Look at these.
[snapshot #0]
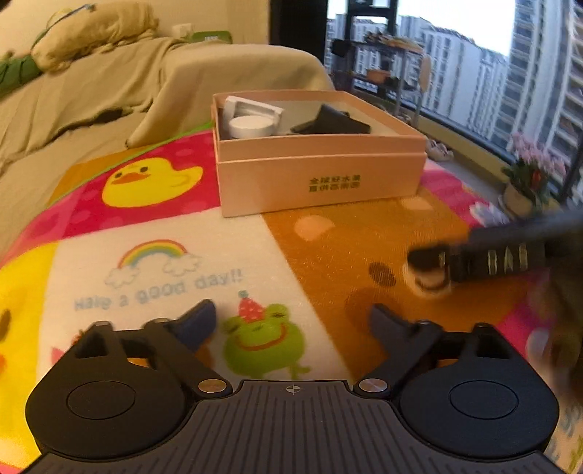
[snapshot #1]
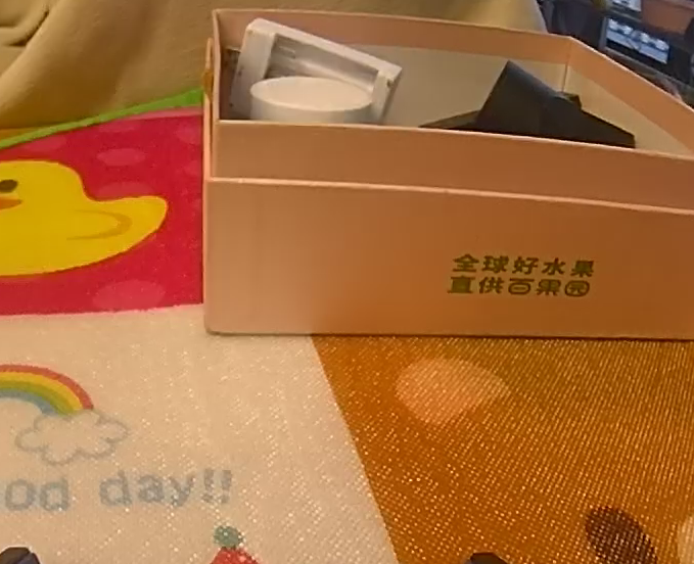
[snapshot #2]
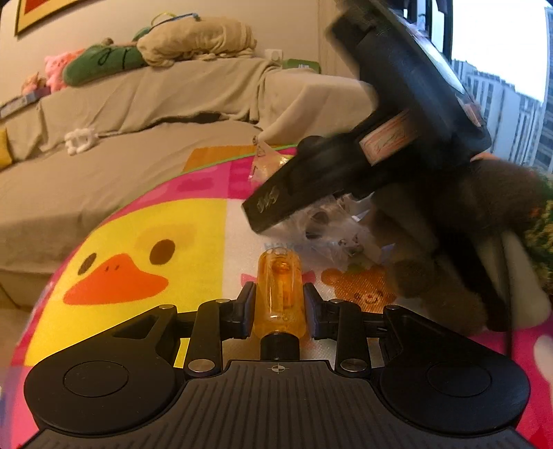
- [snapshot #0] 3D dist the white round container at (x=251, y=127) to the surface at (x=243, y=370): 254mm
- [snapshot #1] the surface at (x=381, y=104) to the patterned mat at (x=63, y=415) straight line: 205mm
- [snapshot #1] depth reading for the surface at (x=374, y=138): 212mm
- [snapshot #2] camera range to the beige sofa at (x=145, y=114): 863mm
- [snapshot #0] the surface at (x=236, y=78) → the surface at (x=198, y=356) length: 402mm
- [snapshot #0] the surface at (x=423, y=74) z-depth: 1703mm
